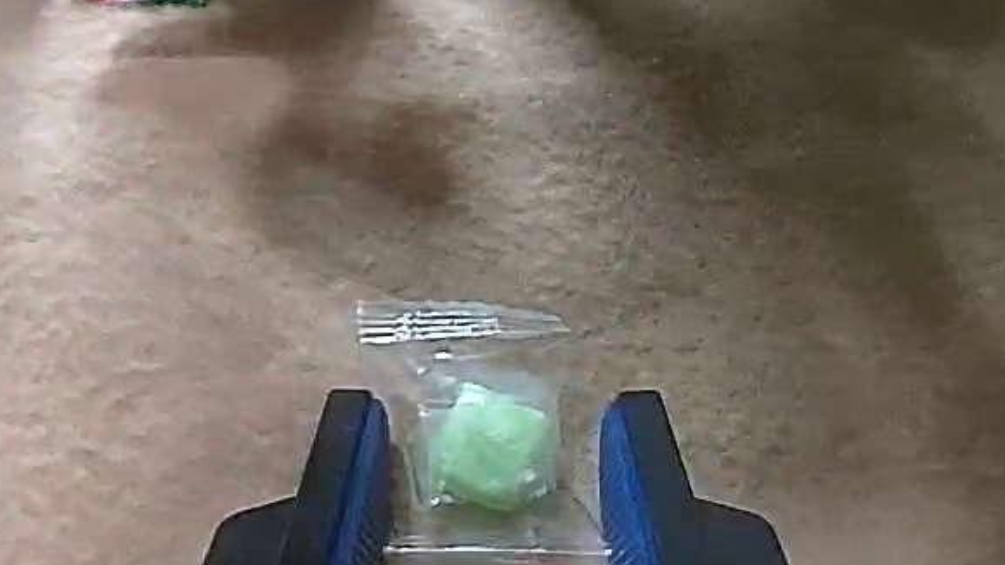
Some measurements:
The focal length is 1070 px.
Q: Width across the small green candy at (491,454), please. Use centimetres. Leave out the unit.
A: 1.5
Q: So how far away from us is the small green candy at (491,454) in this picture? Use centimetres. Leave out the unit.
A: 12.1
